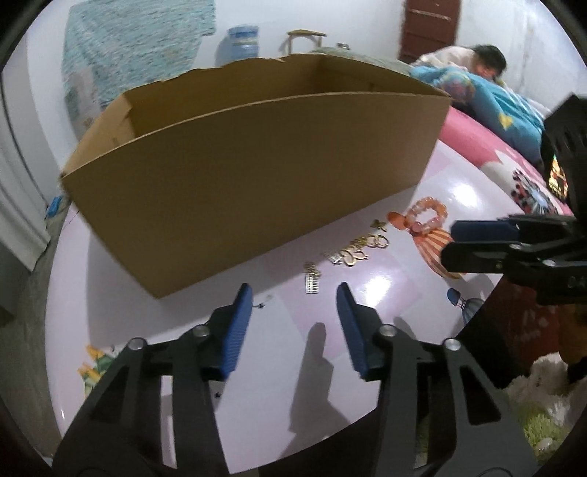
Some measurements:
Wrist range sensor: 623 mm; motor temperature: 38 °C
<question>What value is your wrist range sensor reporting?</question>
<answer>Your wrist range sensor is reporting 623 mm.</answer>
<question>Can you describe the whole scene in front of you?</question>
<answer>A brown cardboard box sits on a pale surface with colourful printed designs, and several small metallic trinkets and a pinkish ring-shaped item lie in front of it. Black gripper fingers reach in from the bottom, and another black device comes in from the right. In the background there is a pale wall, a blue-tinted container and a person with dark hair.</answer>
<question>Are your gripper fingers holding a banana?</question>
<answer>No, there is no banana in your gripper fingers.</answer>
<question>Check: the silver charm near <312, 282> nearer than 10 cm to camera? Return a boolean.</question>
<answer>False</answer>
<question>Find the distance between the open cardboard box near <256, 176> and the camera. Report lengths in centimeters. Number only.</question>
<answer>11.2</answer>
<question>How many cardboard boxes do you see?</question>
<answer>One</answer>
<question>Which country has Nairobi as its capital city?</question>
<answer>Nairobi is the capital of Kenya.</answer>
